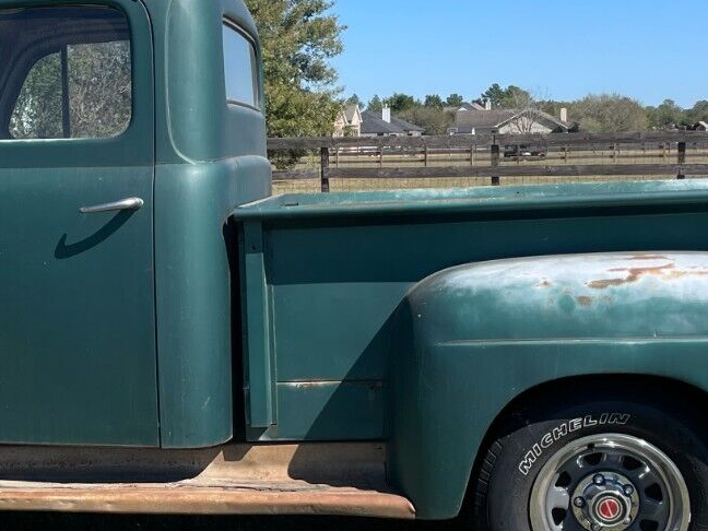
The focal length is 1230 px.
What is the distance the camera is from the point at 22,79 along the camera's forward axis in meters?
3.99

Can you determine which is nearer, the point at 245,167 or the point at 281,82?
the point at 245,167

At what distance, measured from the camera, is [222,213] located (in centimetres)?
399

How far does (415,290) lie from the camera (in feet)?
12.8

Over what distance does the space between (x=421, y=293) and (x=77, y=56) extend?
1.36m

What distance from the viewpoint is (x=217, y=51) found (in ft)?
13.5

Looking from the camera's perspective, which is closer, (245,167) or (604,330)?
(604,330)

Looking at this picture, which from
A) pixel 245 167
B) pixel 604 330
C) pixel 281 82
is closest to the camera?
pixel 604 330

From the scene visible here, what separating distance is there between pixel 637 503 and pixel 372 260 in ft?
3.63

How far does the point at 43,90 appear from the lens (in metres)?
4.00

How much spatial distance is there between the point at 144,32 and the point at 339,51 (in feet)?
115

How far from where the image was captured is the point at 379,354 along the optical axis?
4002mm

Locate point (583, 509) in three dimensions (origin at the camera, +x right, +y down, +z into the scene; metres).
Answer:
(0.70, 0.76, 3.88)

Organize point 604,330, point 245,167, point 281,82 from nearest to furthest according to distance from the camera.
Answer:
point 604,330 < point 245,167 < point 281,82

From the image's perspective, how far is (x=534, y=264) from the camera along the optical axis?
3.84 m

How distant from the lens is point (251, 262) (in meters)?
3.93

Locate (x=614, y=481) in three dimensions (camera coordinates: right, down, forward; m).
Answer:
(0.79, 0.67, 3.88)

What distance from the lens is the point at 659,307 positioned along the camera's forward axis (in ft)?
12.2

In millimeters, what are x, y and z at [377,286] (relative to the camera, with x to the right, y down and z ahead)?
(70, 70, 3972)

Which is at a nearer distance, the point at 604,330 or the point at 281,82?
the point at 604,330

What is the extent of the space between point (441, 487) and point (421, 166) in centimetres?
1959

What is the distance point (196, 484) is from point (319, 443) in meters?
0.43

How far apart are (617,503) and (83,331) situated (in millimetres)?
1751
